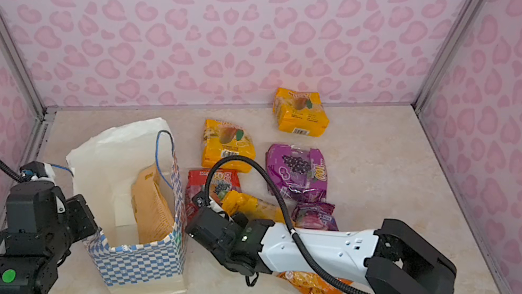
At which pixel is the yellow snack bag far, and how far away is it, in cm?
(295, 111), 110.9 cm
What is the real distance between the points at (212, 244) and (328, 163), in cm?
53.8
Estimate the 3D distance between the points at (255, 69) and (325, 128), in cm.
26.1
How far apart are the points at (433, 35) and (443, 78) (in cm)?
14.2
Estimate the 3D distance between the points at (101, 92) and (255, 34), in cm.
49.6
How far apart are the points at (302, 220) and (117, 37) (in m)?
0.676
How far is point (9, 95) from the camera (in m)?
1.109
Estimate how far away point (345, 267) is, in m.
0.521
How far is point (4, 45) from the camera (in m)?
1.039
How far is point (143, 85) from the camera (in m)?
1.200
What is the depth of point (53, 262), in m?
0.519
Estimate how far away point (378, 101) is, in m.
1.264
